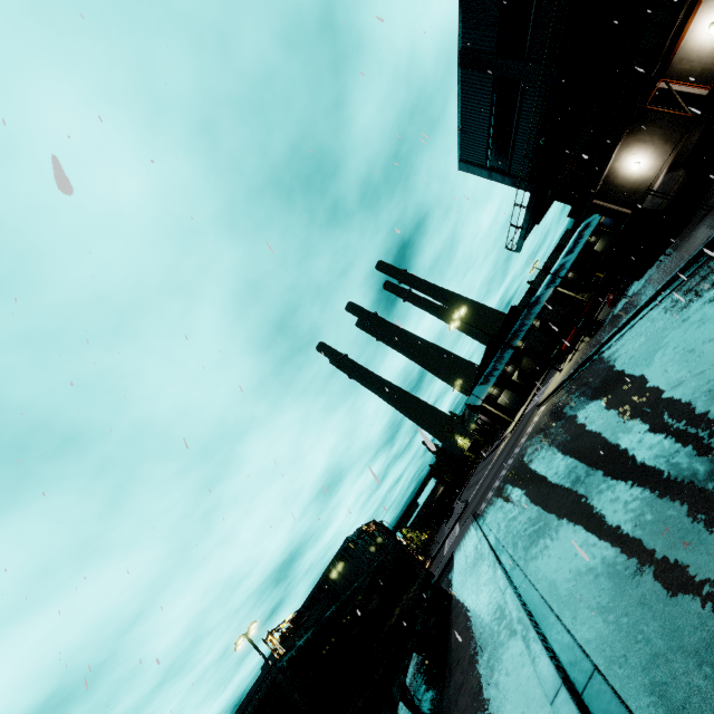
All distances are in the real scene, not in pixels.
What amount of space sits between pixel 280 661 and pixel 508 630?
5.12 metres

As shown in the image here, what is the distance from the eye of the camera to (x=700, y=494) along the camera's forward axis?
4770 millimetres

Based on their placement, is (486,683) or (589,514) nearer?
(486,683)

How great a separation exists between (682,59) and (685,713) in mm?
24228

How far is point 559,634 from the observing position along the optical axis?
19.4 ft

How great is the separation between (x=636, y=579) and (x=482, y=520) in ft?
66.9

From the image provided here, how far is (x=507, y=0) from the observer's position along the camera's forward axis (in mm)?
18281

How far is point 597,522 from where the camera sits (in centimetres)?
722

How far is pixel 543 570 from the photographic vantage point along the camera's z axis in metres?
8.41

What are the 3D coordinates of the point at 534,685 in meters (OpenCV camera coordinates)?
(2.62, 4.84, 5.25)

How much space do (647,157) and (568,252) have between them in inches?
2324

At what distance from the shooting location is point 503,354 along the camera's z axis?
204ft

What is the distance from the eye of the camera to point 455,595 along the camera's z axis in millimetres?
15461

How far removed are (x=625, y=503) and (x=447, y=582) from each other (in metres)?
21.2

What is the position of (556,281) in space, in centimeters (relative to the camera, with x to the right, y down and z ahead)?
(3818, -1444, 6844)

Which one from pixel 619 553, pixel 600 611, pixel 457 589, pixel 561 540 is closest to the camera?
pixel 600 611

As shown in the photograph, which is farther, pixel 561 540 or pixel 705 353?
pixel 561 540

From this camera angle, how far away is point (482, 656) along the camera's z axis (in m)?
8.00

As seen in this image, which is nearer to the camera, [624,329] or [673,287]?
[673,287]

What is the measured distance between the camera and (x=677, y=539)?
4.67m

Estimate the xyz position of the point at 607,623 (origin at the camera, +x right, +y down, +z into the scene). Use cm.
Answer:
(352, 374, 502)

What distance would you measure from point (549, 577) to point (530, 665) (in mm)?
2605

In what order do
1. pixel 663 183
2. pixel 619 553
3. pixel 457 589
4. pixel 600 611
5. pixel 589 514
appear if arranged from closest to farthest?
pixel 600 611 < pixel 619 553 < pixel 589 514 < pixel 457 589 < pixel 663 183
